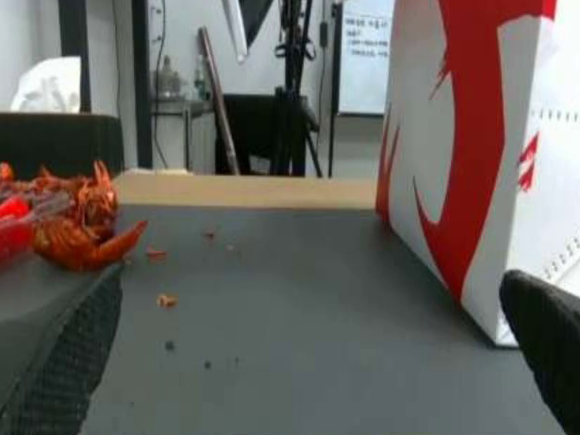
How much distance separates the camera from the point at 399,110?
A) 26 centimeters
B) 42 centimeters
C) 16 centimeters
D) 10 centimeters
B
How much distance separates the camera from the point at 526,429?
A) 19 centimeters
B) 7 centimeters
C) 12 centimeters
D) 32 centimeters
A
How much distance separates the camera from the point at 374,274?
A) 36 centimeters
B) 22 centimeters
A
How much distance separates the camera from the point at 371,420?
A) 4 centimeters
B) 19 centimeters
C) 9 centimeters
B
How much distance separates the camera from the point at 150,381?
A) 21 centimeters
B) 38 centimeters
A
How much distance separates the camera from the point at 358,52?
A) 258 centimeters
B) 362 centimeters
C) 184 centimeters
A
